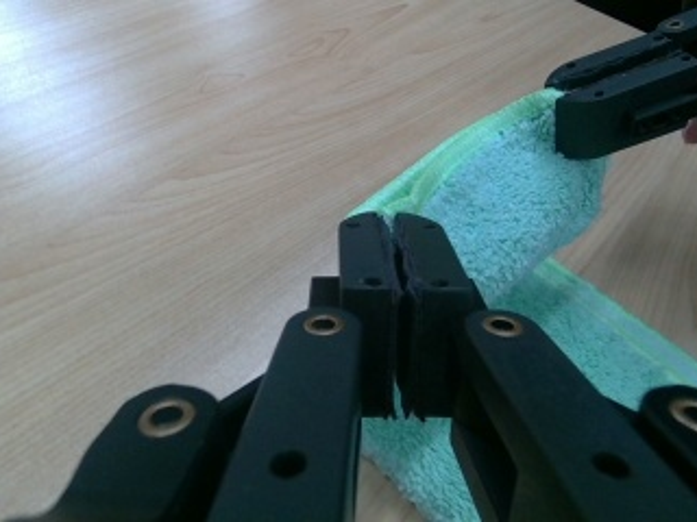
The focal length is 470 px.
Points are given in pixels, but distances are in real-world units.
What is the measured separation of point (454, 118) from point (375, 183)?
84 millimetres

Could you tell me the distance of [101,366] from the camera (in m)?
0.17

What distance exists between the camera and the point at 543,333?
0.07 metres

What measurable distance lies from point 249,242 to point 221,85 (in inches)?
4.83

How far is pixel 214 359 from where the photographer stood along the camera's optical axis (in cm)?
17.9

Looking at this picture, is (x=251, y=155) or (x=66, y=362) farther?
(x=251, y=155)

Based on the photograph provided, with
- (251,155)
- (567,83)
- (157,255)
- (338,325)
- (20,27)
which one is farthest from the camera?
(20,27)

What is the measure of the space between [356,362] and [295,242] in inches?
6.08

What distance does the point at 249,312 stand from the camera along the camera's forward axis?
19.3 cm

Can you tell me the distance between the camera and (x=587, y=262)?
0.23 m

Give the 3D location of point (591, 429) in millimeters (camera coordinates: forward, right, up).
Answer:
(53, 28, -19)

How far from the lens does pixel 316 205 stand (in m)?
0.23

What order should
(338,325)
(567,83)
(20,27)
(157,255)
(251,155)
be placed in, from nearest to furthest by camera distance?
(338,325)
(567,83)
(157,255)
(251,155)
(20,27)

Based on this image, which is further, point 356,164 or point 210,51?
point 210,51

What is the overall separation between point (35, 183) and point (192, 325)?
110 mm

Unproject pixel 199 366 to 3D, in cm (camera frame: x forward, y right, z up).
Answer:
(17.7, -5.6, -4.0)

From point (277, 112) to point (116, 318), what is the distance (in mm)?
150

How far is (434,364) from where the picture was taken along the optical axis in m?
0.08

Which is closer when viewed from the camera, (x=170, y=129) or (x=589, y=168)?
(x=589, y=168)

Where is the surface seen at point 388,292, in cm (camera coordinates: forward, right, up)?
(8.2, 0.7, -0.5)

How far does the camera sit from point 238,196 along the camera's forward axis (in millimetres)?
231

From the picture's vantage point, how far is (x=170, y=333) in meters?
0.18

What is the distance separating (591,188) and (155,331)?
16.6cm
